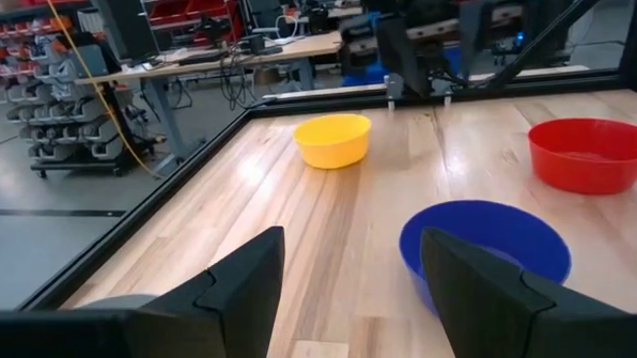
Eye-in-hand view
Next, the distance between the dark blue bowl at 492,221 and the surface at 34,108.

3.47 metres

I'd like the distance from the camera to the dark blue bowl at 492,221.

0.30 metres

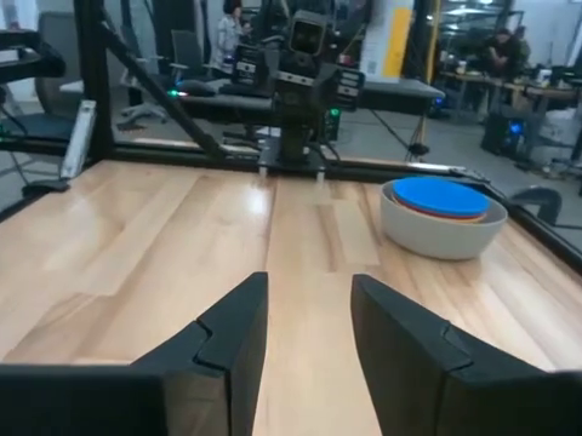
Next, the distance between the grey bowl at 444,233 and the surface at 492,148.

5.07 metres

I'd like the distance from the camera to the surface at 206,99.

1.09 metres

